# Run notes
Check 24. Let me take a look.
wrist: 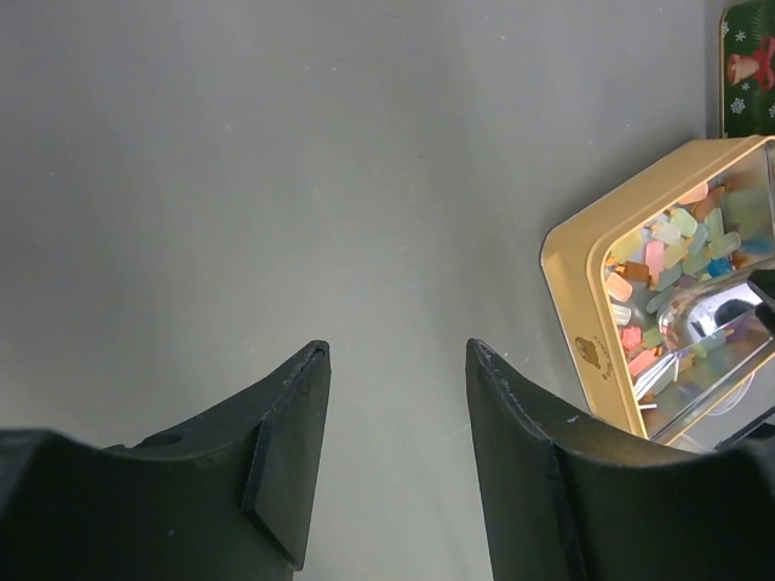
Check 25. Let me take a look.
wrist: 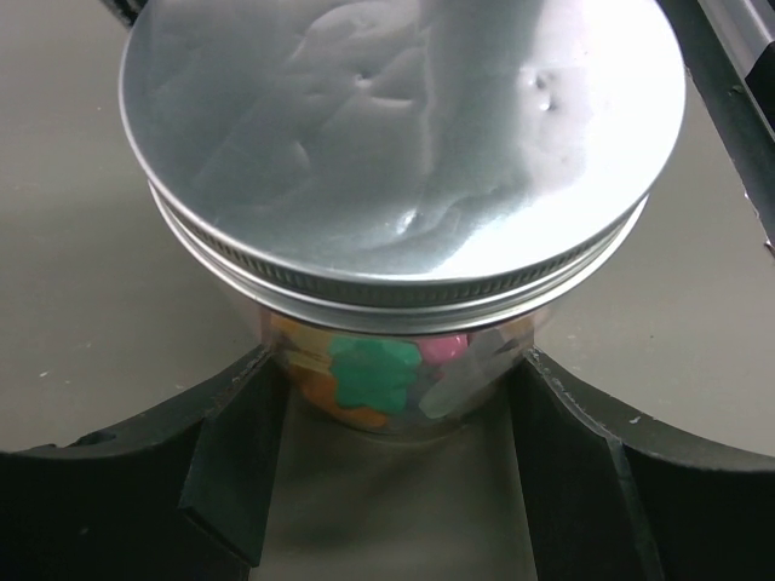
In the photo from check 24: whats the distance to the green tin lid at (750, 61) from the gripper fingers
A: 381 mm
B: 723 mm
A
